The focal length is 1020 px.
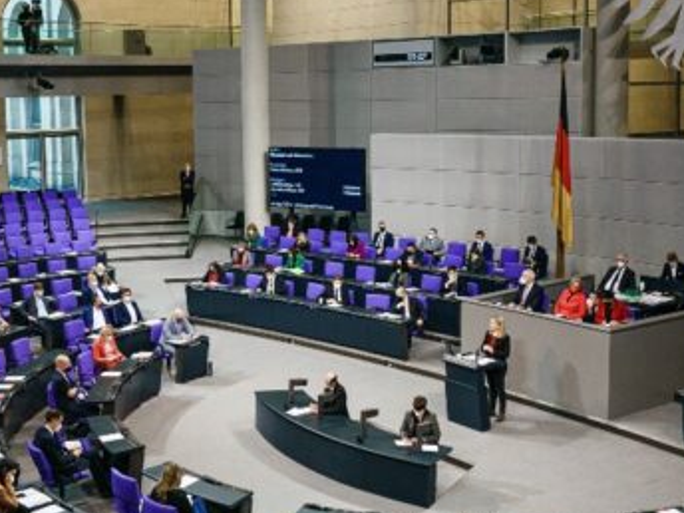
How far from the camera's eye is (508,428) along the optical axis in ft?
42.9

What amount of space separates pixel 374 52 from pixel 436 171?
3640 millimetres

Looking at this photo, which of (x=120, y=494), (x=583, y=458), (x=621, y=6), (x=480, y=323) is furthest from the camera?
(x=621, y=6)

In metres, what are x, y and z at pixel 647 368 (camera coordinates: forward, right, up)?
(13.40, 3.74, -1.37)

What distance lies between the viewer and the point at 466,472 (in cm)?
1161

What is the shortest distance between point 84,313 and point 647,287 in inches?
343

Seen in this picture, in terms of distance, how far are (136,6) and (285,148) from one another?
34.2 ft

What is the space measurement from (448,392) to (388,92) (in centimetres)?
1155

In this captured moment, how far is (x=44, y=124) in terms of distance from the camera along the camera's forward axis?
3056 cm

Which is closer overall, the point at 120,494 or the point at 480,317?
the point at 120,494

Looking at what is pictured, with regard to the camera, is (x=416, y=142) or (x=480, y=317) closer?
(x=480, y=317)

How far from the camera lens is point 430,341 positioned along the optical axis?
1701 cm

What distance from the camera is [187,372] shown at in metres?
14.9

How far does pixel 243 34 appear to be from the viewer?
2330 cm

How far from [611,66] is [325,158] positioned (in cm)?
704

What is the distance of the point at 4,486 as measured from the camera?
28.5 ft

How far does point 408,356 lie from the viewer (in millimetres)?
15802

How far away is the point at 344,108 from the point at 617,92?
23.4ft

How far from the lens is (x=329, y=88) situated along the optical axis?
80.8ft

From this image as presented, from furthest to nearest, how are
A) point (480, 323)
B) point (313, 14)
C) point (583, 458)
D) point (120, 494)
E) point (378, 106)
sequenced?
point (313, 14)
point (378, 106)
point (480, 323)
point (583, 458)
point (120, 494)

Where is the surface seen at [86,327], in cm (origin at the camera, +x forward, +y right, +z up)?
(1519, -388, -107)

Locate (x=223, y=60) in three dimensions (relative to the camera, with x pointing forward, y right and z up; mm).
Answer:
(26275, -3112, 5132)

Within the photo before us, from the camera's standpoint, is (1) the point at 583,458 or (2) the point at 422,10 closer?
(1) the point at 583,458
